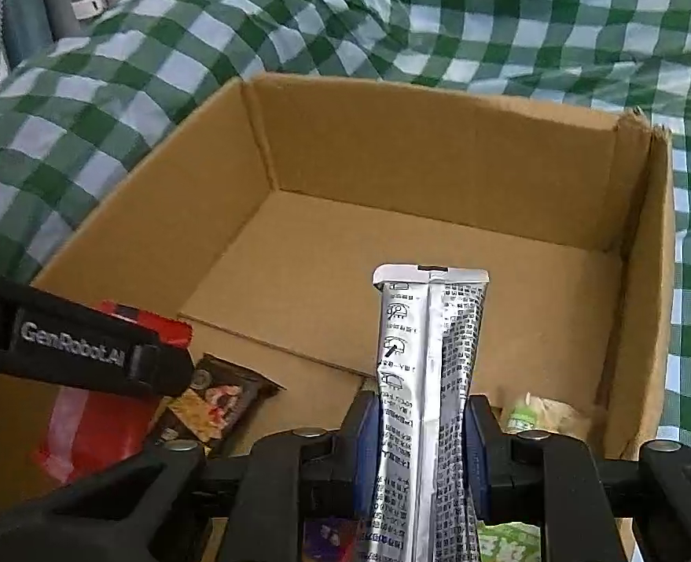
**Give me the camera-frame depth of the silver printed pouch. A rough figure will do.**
155 mm

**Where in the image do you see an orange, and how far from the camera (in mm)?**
not in the image

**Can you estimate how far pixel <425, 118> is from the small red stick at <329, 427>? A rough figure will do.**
can't see any small red stick

